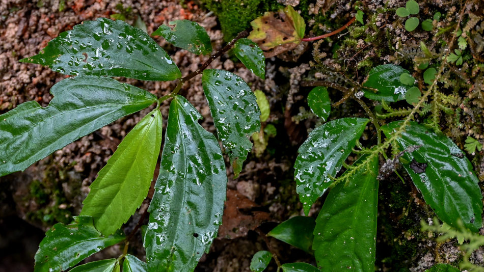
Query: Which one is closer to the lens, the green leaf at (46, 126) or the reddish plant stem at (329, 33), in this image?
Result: The green leaf
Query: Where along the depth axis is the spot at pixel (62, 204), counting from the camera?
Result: Around 29.5 cm
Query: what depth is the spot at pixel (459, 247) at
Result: Around 23.6 cm
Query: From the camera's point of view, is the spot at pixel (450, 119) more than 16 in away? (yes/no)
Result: No
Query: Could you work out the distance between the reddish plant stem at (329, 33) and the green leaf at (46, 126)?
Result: Around 15.4 cm
